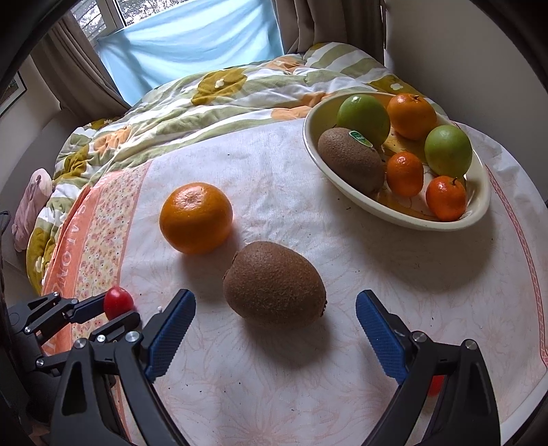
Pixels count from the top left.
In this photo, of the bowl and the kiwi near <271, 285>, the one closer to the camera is the kiwi.
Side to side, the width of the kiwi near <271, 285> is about 5.9 cm.
